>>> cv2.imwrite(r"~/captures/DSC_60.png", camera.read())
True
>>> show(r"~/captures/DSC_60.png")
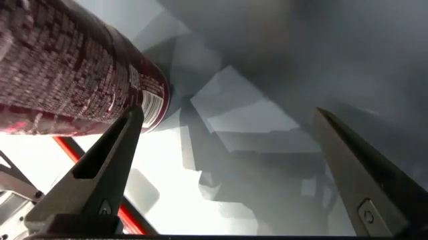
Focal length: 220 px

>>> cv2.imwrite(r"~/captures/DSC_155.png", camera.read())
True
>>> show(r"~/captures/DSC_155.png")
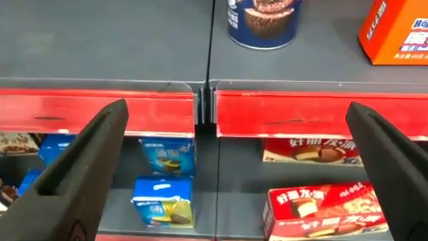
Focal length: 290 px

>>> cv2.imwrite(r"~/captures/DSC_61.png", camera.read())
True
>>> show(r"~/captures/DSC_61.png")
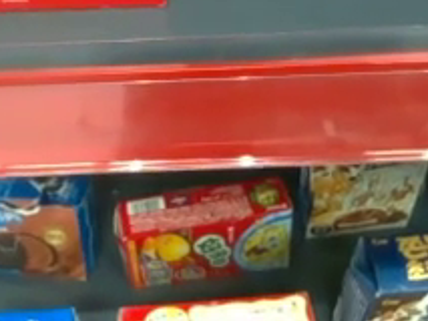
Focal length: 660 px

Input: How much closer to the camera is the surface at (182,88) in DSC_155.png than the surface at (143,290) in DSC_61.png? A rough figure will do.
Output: 35 centimetres.
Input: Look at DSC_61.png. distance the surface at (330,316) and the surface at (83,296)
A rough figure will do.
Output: 22 centimetres.
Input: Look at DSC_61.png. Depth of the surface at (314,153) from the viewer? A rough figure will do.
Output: 24 centimetres.
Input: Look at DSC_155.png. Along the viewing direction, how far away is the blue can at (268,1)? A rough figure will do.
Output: 23 centimetres.
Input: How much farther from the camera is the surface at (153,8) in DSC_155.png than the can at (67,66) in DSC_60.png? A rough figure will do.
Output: 23 centimetres.
